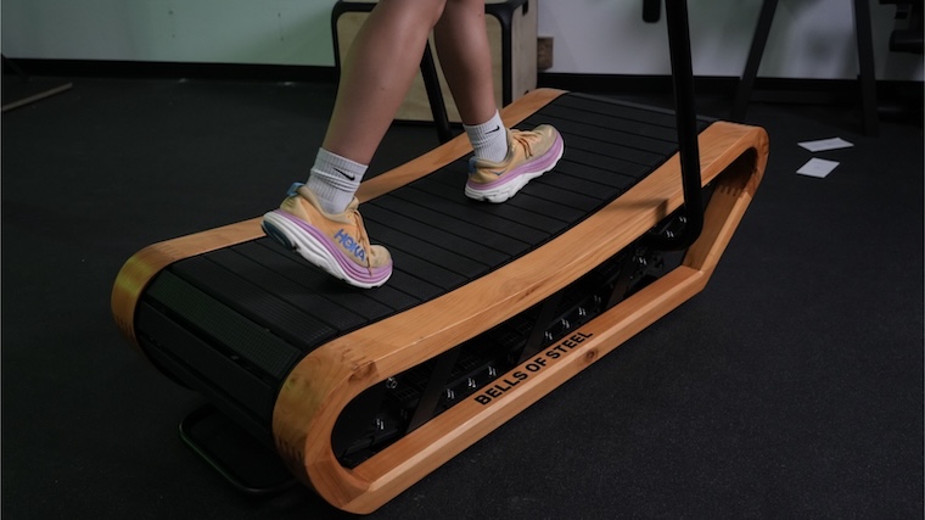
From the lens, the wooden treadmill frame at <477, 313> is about 7.7 ft away.
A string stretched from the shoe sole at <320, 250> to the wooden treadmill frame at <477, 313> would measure 1.1 ft.
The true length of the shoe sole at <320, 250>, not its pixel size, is 0.8 ft.
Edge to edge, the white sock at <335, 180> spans 0.3 ft.
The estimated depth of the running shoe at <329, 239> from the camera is 7.5 ft.
